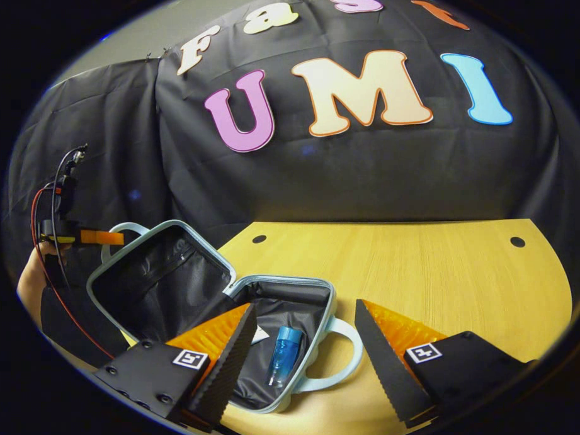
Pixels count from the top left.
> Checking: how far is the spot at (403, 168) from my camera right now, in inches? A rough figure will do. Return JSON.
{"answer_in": 21}
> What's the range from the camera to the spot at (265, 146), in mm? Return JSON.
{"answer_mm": 670}
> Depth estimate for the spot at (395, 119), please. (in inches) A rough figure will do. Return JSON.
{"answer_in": 19}
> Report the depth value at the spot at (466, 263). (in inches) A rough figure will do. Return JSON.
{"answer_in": 14}
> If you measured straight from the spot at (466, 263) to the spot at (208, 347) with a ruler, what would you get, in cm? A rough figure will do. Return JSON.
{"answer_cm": 57}
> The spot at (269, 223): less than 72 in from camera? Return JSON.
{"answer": true}
